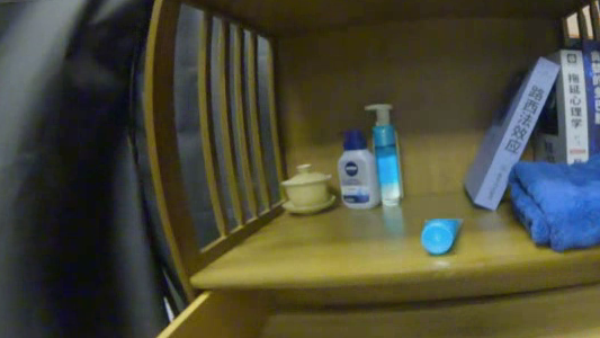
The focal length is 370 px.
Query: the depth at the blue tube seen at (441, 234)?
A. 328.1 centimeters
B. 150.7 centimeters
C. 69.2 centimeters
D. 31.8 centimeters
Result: D
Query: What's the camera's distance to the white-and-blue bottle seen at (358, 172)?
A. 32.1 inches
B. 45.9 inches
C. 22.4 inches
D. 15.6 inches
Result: C
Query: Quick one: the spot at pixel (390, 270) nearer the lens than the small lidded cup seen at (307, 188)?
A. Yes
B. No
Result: A
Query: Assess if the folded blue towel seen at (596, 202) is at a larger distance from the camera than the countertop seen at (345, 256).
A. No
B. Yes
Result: A
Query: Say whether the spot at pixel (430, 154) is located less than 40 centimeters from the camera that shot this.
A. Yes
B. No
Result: B
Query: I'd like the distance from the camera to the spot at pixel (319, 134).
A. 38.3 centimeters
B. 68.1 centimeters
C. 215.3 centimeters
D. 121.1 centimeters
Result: B
